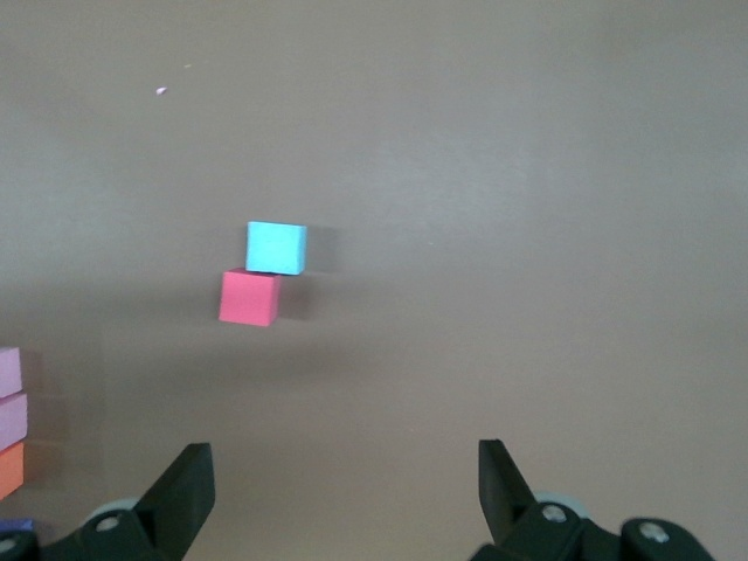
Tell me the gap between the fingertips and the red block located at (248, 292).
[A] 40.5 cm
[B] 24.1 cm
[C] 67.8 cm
[A]
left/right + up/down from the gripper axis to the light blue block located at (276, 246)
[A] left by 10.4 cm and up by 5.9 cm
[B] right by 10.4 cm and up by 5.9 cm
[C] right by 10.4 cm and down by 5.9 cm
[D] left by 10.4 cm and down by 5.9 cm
[A]
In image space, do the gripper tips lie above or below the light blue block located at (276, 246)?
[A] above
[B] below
[B]
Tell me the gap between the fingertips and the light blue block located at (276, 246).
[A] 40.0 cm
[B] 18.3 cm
[A]
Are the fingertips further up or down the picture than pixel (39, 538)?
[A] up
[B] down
[A]
